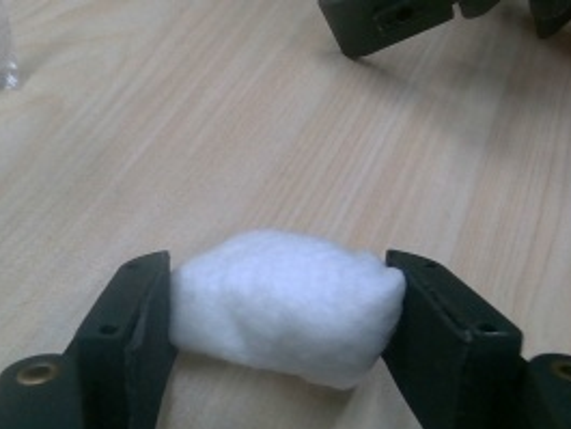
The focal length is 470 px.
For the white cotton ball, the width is 1.0 inches.
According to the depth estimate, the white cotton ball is 3.2 inches from the camera.
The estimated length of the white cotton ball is 1.7 inches.
